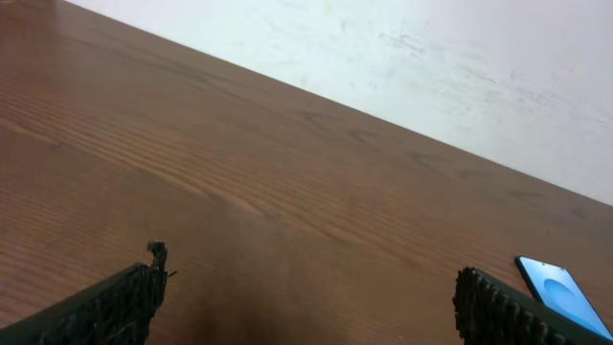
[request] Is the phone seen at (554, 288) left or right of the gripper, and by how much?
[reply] Right by 28.8 centimeters
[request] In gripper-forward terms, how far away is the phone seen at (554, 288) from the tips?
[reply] Roughly 19.4 centimeters
